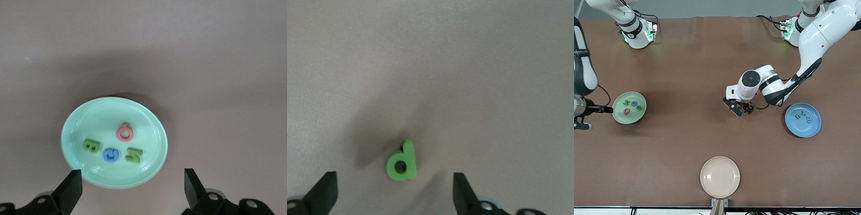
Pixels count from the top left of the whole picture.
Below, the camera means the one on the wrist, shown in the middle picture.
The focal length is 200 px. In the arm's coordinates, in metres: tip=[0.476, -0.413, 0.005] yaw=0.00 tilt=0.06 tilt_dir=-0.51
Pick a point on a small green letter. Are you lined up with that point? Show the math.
Small green letter: pixel (402, 162)
Going straight down, the gripper lands at: (395, 182)
Offset right in the image ≈ 0.006 m
Offset up in the image ≈ 0.015 m
Image right, in the arm's axes = (cos(yaw), sin(yaw)) = (cos(0.00), sin(0.00)) = (1.000, 0.000)
Image up, in the arm's axes = (-sin(yaw), cos(yaw)) = (0.000, 1.000)
Move = offset right * image right + offset up * image up = 0.006 * (1.000, 0.000) + 0.015 * (0.000, 1.000) = (0.006, 0.015) m
New position = tip + move = (0.476, -0.413) + (0.006, 0.015) = (0.482, -0.398) m
Distance to move = sqrt(0.006^2 + 0.015^2) = 0.016 m
Lined up (within 0.02 m)? 0.016 < 0.02, so yes
